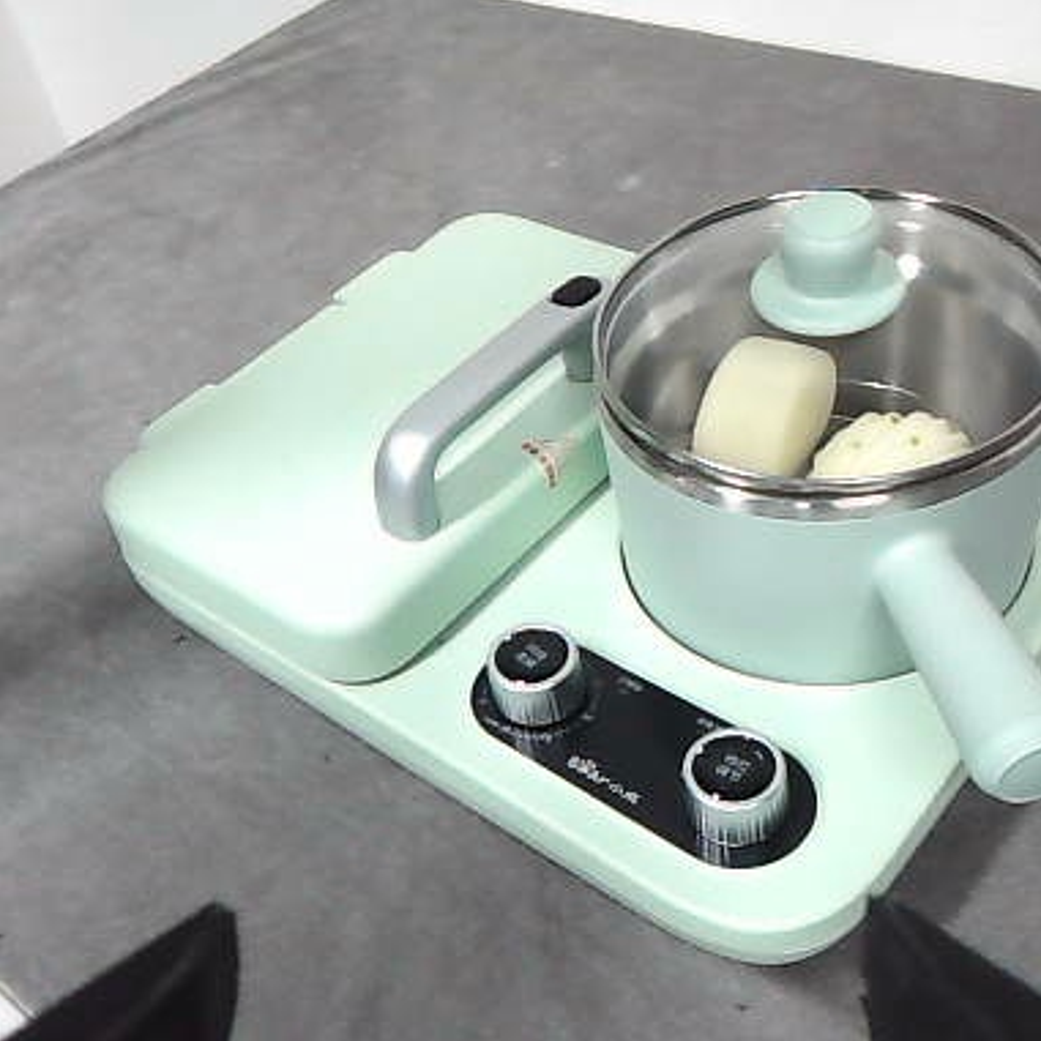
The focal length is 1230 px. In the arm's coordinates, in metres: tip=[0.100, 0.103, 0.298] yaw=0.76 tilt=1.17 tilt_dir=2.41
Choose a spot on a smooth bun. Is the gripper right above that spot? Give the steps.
Smooth bun: pixel (766, 403)
Where the gripper would land: below the picture
Error right in the picture ≈ 0.050 m
Error up in the picture ≈ 0.296 m
Picture right, in the arm's axes = (cos(yaw), sin(yaw)) = (cos(0.76), sin(0.76)) = (0.725, 0.689)
Picture up, in the arm's axes = (-sin(yaw), cos(yaw)) = (-0.689, 0.725)
Move = error right * picture right + error up * picture up = 0.050 * (0.725, 0.689) + 0.296 * (-0.689, 0.725) = (-0.168, 0.249) m
New position = tip + move = (0.100, 0.103) + (-0.168, 0.249) = (-0.068, 0.352) m
Distance to move = sqrt((-0.168)^2 + 0.249^2) = 0.300 m
Lined up (within 0.02 m)? 0.300 >= 0.02, so no
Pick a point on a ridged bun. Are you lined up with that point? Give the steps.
Ridged bun: pixel (892, 446)
Where the gripper would land: below the picture
Error right in the picture ≈ 0.087 m
Error up in the picture ≈ 0.267 m
Picture right, in the arm's axes = (cos(yaw), sin(yaw)) = (cos(0.76), sin(0.76)) = (0.725, 0.689)
Picture up, in the arm's axes = (-sin(yaw), cos(yaw)) = (-0.689, 0.725)
Move = error right * picture right + error up * picture up = 0.087 * (0.725, 0.689) + 0.267 * (-0.689, 0.725) = (-0.121, 0.254) m
New position = tip + move = (0.100, 0.103) + (-0.121, 0.254) = (-0.021, 0.357) m
Distance to move = sqrt((-0.121)^2 + 0.254^2) = 0.281 m
Lined up (within 0.02 m)? 0.281 >= 0.02, so no
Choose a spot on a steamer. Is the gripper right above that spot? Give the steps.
Steamer: pixel (796, 575)
Where the gripper would land: below the picture
Error right in the picture ≈ 0.049 m
Error up in the picture ≈ 0.225 m
Picture right, in the arm's axes = (cos(yaw), sin(yaw)) = (cos(0.76), sin(0.76)) = (0.725, 0.689)
Picture up, in the arm's axes = (-sin(yaw), cos(yaw)) = (-0.689, 0.725)
Move = error right * picture right + error up * picture up = 0.049 * (0.725, 0.689) + 0.225 * (-0.689, 0.725) = (-0.119, 0.197) m
New position = tip + move = (0.100, 0.103) + (-0.119, 0.197) = (-0.019, 0.300) m
Distance to move = sqrt((-0.119)^2 + 0.197^2) = 0.230 m
Lined up (within 0.02 m)? 0.230 >= 0.02, so no
